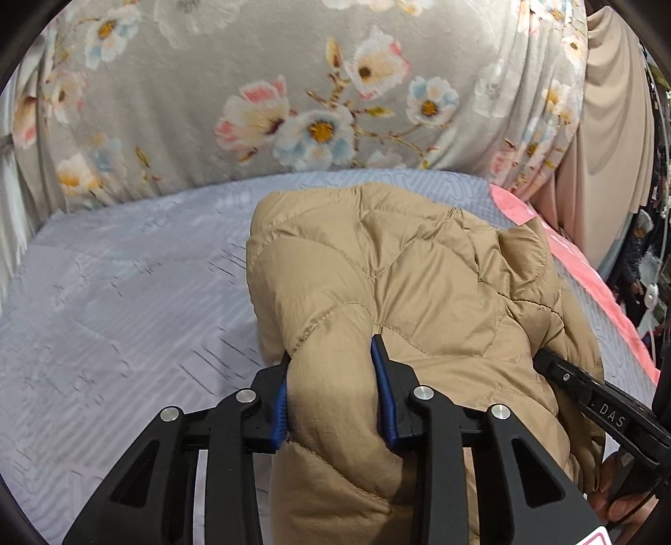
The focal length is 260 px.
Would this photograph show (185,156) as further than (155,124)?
Yes

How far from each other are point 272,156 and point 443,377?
0.637m

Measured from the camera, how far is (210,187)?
0.588m

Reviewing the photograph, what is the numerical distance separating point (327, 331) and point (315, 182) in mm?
598

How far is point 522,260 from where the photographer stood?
165 mm

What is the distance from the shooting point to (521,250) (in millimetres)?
169

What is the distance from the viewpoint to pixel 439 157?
2.240ft

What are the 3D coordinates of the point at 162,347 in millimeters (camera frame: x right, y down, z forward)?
(-237, 90, 287)

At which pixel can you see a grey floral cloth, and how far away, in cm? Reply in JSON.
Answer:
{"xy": [251, 84], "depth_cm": 41.9}

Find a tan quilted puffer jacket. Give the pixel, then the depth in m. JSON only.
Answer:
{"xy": [419, 268], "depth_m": 0.163}

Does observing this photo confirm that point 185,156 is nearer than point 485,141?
Yes

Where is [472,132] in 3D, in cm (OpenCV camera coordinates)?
(40.5, -44.5, 60.8)

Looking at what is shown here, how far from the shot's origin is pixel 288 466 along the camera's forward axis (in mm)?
75

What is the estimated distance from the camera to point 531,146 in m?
0.584

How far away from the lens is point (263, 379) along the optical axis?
0.087m

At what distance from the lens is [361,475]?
6.4 cm

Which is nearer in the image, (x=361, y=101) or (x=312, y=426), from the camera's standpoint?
(x=312, y=426)

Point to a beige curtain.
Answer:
(612, 125)

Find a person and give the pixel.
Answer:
(637, 255)

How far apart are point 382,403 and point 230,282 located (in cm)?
36.9

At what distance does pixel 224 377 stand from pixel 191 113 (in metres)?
0.552

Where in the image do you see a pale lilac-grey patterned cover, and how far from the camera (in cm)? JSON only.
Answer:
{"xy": [125, 293], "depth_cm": 35.4}
